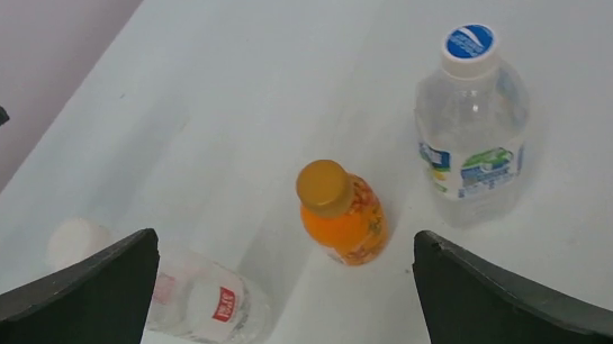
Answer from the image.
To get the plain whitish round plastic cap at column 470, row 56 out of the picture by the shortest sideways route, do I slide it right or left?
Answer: right
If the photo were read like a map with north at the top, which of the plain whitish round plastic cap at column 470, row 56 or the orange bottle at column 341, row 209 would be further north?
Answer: the plain whitish round plastic cap
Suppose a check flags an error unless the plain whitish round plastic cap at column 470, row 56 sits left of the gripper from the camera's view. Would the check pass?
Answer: no
